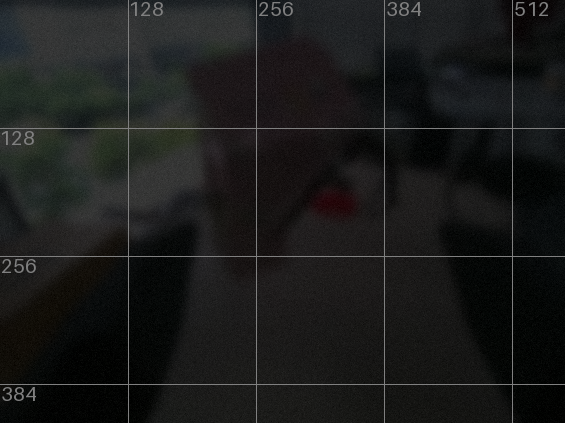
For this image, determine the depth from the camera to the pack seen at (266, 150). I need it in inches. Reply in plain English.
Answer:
Along the camera's viewing axis, the pack seen at (266, 150) is 6.8 in out.
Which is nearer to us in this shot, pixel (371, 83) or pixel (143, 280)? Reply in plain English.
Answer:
Comparing pixel (371, 83) and pixel (143, 280), the smaller distance from the camera belongs to pixel (143, 280).
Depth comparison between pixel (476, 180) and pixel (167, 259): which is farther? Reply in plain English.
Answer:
Given pixel (476, 180) and pixel (167, 259), the farther one from the lens is pixel (476, 180).
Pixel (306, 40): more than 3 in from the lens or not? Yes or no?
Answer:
yes
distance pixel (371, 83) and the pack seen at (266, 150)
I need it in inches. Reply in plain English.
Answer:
The direct distance between pixel (371, 83) and the pack seen at (266, 150) works out to 8.7 in.
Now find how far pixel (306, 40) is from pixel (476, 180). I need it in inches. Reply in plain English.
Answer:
The actual distance between pixel (476, 180) and pixel (306, 40) is close to 8.8 in.
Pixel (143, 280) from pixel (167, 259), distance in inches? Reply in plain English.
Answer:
The Euclidean distance from pixel (143, 280) to pixel (167, 259) measures 0.5 in.
